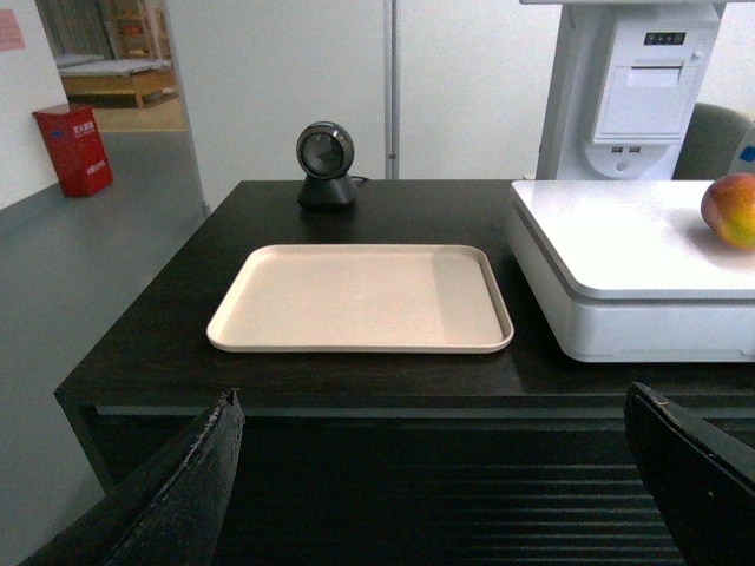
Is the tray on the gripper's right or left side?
left
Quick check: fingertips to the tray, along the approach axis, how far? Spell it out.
thirty-eight centimetres
